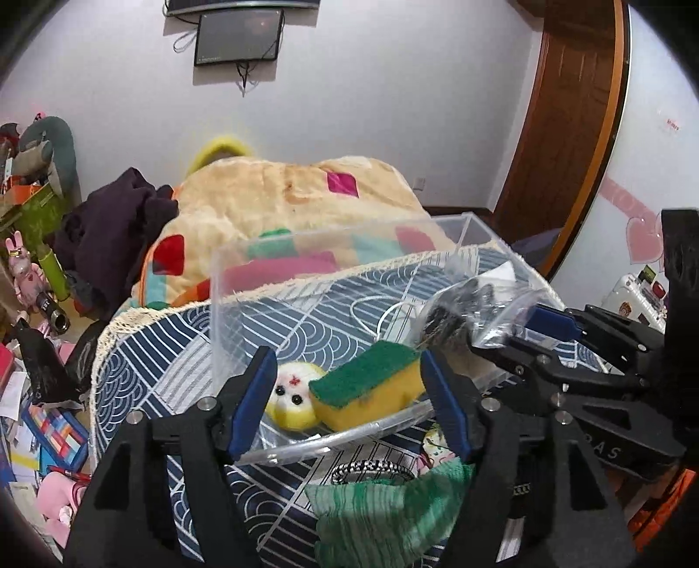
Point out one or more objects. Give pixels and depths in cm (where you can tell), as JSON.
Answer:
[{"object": "yellow-green sponge block", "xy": [371, 385], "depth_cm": 13.1}, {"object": "clear rectangular plastic bin", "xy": [474, 234]}]

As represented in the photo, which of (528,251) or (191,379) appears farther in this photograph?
(528,251)

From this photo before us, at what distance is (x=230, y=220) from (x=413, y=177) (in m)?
1.481

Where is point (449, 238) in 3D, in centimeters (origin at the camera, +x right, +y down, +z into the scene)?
(10.7, -4.8, 27.4)

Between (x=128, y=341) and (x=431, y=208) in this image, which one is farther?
(x=431, y=208)

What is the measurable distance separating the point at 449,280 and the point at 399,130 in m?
1.475

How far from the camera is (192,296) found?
1.124 ft

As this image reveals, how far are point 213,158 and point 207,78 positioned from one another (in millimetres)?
433

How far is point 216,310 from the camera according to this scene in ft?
0.496

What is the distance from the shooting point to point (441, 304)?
151mm

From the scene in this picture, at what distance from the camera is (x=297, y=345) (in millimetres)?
218

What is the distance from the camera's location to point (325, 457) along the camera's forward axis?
0.157 m

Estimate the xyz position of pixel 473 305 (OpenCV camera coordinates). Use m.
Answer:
(0.071, 0.013, 0.143)

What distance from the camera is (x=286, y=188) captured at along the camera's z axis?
61.1cm

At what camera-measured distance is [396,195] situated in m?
0.730

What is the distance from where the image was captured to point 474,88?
4.379ft

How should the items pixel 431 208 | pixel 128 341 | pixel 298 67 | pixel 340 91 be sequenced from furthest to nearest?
pixel 431 208 > pixel 340 91 > pixel 298 67 > pixel 128 341

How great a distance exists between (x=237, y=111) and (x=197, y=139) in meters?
0.243
